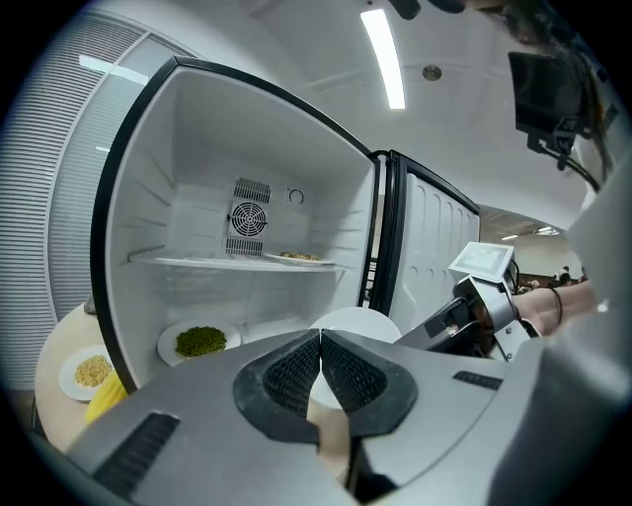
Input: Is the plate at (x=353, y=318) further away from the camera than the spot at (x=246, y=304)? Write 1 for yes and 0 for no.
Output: 0
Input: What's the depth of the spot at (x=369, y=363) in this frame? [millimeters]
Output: 61mm
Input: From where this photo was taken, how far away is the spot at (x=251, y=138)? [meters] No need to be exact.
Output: 0.22m
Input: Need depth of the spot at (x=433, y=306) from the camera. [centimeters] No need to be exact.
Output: 32cm
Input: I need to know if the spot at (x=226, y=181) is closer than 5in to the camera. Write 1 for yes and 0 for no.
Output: 0
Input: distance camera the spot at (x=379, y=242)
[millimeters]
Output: 277mm
